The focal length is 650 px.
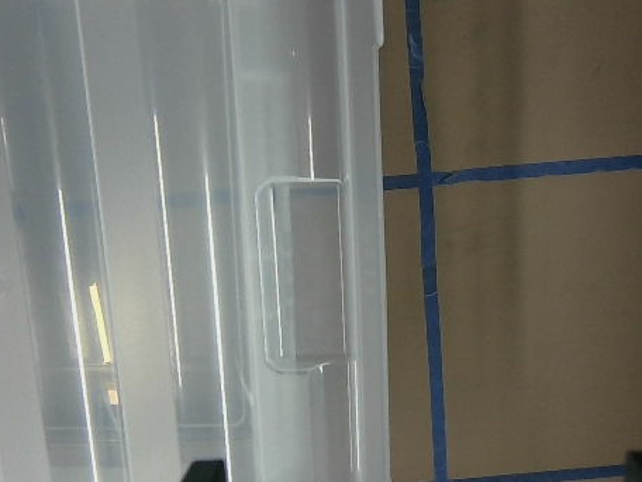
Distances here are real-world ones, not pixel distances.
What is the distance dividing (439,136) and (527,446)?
24.7 centimetres

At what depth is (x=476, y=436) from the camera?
495 millimetres

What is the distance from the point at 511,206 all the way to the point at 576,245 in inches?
2.22

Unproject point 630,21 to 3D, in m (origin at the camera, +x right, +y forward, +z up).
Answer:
(0.209, 0.427, 0.149)

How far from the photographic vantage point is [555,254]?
46.3 cm

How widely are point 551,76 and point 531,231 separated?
4.28 inches

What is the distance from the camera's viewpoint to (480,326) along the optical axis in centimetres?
47.6

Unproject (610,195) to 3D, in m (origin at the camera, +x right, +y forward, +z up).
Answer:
(0.206, 0.452, 0.033)

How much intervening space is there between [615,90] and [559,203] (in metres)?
0.09

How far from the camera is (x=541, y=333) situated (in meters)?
0.48

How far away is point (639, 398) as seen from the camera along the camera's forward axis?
0.48 m

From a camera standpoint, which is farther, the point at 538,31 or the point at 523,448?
the point at 523,448

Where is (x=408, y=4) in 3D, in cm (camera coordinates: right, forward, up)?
(5.9, 43.2, 15.7)

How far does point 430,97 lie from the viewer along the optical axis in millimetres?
444

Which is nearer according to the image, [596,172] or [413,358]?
[596,172]

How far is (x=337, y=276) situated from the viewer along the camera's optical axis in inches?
13.37

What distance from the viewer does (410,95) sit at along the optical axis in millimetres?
444

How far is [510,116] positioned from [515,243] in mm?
90

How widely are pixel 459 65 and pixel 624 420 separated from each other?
29.6 centimetres

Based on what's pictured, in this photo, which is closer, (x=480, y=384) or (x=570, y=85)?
(x=570, y=85)

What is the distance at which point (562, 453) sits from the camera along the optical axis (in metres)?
0.49
